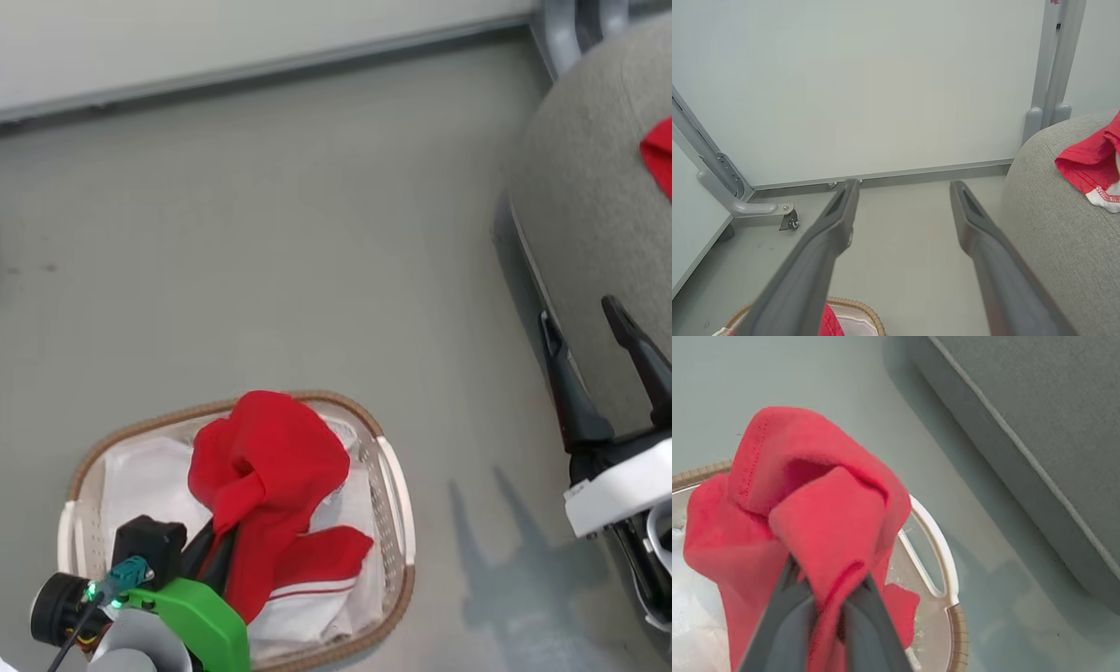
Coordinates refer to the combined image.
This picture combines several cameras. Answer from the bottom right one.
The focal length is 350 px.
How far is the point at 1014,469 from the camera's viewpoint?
492 mm

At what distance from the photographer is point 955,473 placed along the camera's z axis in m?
0.565

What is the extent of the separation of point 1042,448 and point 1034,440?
0.043 ft

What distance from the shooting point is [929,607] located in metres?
0.297

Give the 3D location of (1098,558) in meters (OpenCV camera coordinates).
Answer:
(0.225, 0.062, 0.446)

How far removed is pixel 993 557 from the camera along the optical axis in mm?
524

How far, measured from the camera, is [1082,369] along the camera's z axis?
381 millimetres

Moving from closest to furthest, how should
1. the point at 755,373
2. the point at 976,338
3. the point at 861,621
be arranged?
the point at 861,621
the point at 976,338
the point at 755,373

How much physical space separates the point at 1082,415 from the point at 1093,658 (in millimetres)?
328

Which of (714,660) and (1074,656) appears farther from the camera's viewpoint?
(1074,656)

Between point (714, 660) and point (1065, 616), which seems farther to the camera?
point (1065, 616)

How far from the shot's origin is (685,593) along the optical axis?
28.9 centimetres

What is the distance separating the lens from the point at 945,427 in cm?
60.0

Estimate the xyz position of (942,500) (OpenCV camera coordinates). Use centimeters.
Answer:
(6.4, -0.4, 53.0)

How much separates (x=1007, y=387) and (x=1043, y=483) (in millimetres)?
119

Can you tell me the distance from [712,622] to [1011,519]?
441 millimetres

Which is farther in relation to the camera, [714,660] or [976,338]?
[976,338]

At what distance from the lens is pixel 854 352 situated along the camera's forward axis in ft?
1.967

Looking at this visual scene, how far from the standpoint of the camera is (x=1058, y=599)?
538 mm

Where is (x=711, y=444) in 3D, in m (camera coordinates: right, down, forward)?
(-0.236, -0.078, 0.420)

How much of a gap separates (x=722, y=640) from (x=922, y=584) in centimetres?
18.4

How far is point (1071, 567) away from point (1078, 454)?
16.6 cm

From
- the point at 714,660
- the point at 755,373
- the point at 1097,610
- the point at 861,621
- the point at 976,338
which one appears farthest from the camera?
the point at 1097,610
